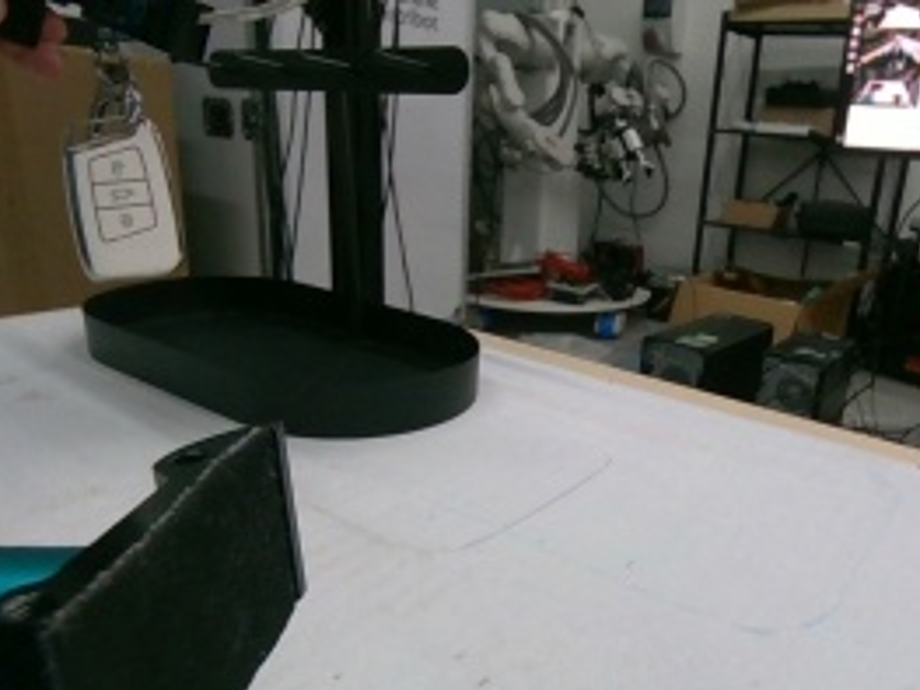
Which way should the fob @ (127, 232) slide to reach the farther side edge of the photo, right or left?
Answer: right
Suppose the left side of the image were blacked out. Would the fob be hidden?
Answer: yes
